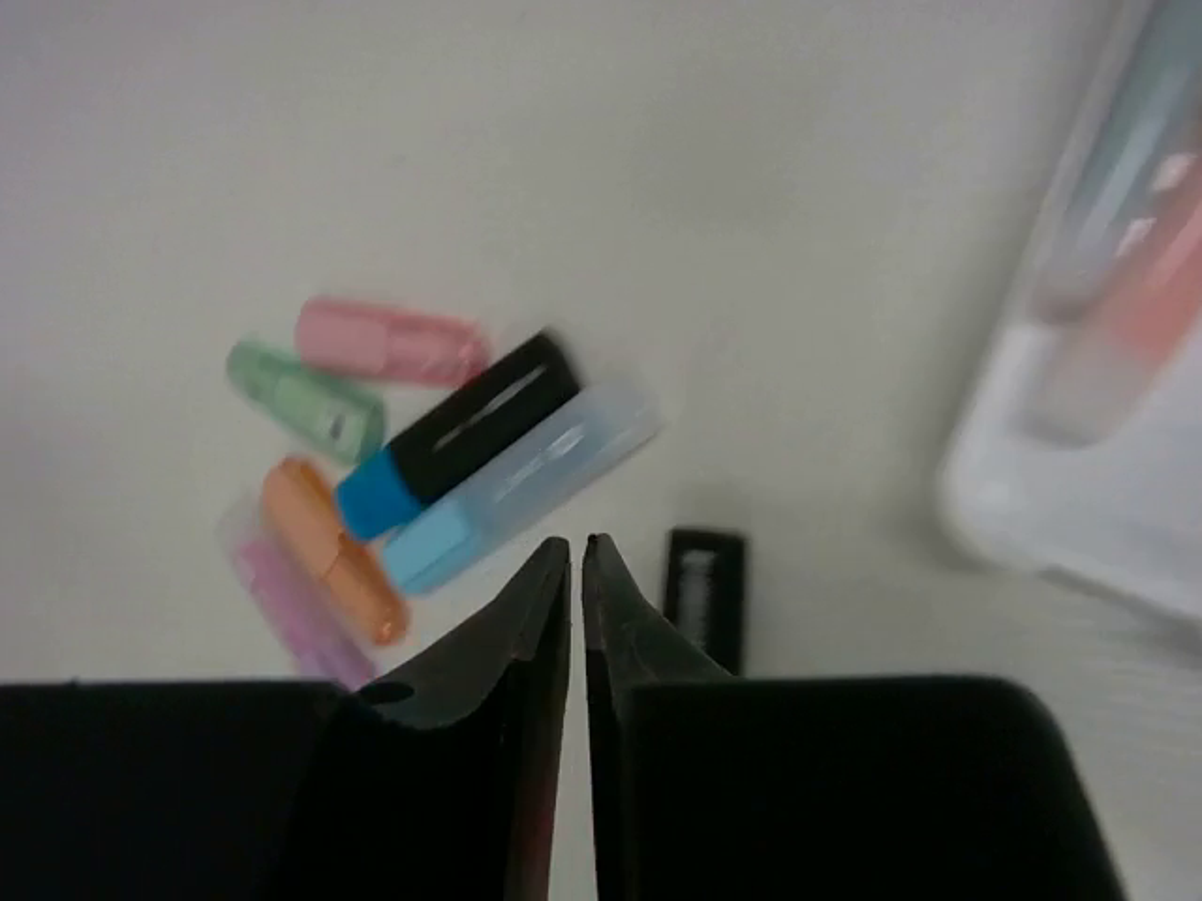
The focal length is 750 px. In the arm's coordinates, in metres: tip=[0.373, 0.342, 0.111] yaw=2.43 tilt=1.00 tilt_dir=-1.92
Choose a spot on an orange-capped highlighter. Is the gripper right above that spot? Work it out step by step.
Orange-capped highlighter: pixel (297, 498)
Where the gripper would land: (708, 528)
Gap right in the image ≈ -0.165 m
Gap up in the image ≈ 0.009 m
Image right, in the arm's axes = (cos(yaw), sin(yaw)) = (cos(2.43), sin(2.43)) = (-0.757, 0.653)
Image up, in the arm's axes = (-sin(yaw), cos(yaw)) = (-0.653, -0.757)
Move = gap right · image right + gap up · image up = -0.165 · (-0.757, 0.653) + 0.009 · (-0.653, -0.757) = (0.119, -0.115) m
Target = tip + move = (0.373, 0.342) + (0.119, -0.115) = (0.492, 0.227) m
Distance to move = √(0.119² + (-0.115)²) = 0.165 m
Lined up (within 0.02 m)? 0.165 ≥ 0.02, so no
